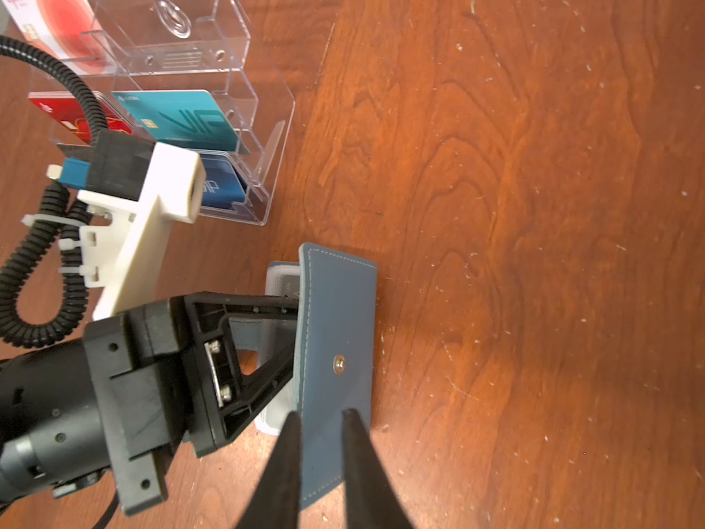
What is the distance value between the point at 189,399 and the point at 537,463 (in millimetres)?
182

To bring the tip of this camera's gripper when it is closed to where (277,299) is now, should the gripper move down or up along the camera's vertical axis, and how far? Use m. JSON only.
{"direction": "up", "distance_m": 0.031}

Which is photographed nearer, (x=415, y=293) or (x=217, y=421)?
(x=217, y=421)

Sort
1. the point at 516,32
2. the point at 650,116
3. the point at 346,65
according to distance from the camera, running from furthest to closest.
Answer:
the point at 346,65, the point at 516,32, the point at 650,116

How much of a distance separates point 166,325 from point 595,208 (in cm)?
23.0

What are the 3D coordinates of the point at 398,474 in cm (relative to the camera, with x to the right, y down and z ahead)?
(2.6, 11.8, 18.6)

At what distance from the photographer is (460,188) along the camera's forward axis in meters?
0.204

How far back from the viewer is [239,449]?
208mm

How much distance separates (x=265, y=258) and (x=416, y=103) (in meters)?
0.155

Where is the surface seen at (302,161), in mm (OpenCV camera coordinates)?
(-41, -78, 234)

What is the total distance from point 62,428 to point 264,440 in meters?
0.126

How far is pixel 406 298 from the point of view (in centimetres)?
20.0

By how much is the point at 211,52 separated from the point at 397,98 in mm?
131

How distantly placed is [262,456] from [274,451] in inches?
6.27

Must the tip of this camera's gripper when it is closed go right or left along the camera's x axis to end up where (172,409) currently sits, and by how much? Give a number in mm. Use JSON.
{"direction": "left", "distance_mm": 56}

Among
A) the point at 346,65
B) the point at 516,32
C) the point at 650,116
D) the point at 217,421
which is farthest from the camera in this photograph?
the point at 346,65

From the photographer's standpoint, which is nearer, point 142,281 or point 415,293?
point 142,281

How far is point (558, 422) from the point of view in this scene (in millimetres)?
174

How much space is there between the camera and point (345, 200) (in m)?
0.220

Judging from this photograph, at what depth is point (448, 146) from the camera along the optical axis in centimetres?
21.0

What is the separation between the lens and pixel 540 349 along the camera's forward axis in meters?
0.181

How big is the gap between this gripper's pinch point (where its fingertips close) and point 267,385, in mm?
60

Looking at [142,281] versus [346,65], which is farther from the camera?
[346,65]

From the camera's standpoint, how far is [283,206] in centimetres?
23.1

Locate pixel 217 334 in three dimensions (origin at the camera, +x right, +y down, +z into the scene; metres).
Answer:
(-0.062, 0.030, 0.131)

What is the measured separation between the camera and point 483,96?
0.691ft

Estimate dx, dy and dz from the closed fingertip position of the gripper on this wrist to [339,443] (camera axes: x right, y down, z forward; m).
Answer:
(0.005, 0.024, 0.035)
